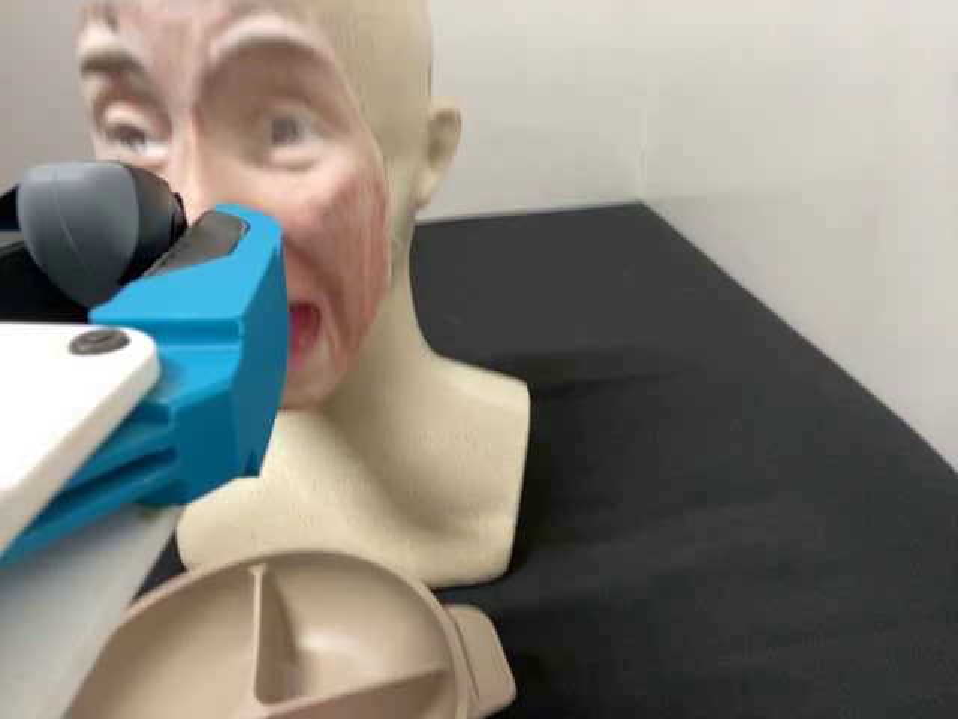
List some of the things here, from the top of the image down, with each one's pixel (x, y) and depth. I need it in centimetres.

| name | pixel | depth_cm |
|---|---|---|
| mannequin head | [319, 117] | 23.5 |
| beige divided plate | [307, 635] | 32.2 |

